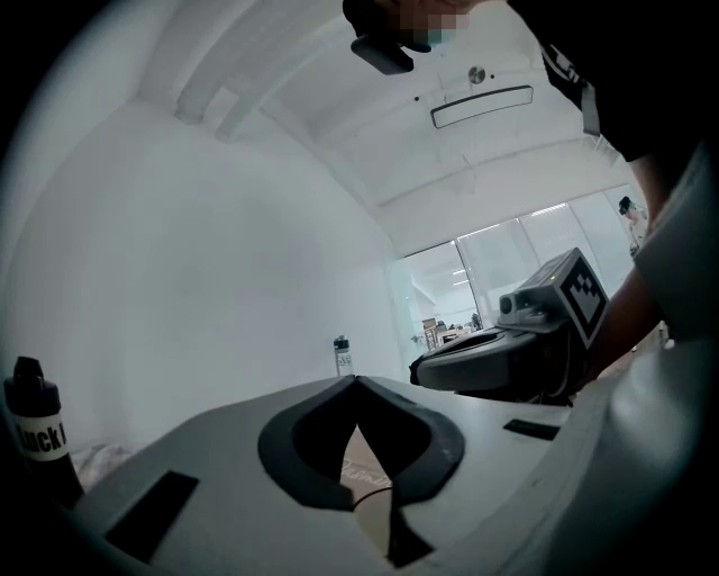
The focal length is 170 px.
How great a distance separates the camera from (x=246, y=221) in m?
0.57

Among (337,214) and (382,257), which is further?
(382,257)

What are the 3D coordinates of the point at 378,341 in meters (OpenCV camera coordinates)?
(0.140, 0.411, 1.232)

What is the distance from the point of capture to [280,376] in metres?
0.52

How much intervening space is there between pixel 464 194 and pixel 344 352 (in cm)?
296.1

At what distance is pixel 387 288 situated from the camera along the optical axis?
1729 millimetres

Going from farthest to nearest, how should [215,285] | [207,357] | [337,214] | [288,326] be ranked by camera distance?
[337,214]
[288,326]
[215,285]
[207,357]

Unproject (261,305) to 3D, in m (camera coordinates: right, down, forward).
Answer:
(-0.346, 0.066, 0.546)

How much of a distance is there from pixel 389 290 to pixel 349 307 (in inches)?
32.33

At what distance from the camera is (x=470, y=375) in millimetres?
98

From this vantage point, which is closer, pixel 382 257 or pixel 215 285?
pixel 215 285

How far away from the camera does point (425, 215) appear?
8.338ft

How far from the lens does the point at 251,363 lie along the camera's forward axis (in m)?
0.45

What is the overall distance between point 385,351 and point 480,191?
2829mm

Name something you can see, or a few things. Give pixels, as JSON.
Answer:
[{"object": "black bottle", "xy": [36, 434]}]

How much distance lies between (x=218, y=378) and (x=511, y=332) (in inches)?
24.10

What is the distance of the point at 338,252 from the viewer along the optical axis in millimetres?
1115

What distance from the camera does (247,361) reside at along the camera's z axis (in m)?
0.45
